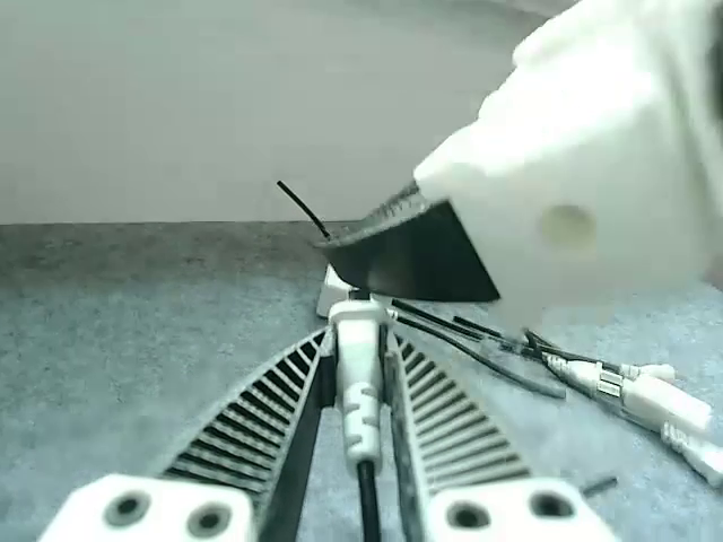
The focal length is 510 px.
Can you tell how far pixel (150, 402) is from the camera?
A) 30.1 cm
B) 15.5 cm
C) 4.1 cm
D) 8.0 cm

A)

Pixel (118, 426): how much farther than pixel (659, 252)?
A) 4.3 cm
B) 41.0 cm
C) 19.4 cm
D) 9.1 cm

C)

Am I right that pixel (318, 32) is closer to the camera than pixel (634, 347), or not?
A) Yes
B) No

A)

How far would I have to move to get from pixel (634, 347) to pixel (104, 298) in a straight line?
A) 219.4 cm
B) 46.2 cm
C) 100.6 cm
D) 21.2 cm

B)

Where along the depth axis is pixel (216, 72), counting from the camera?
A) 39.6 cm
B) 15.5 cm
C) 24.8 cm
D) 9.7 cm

A)

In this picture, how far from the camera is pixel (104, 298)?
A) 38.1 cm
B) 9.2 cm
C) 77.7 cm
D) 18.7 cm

A)

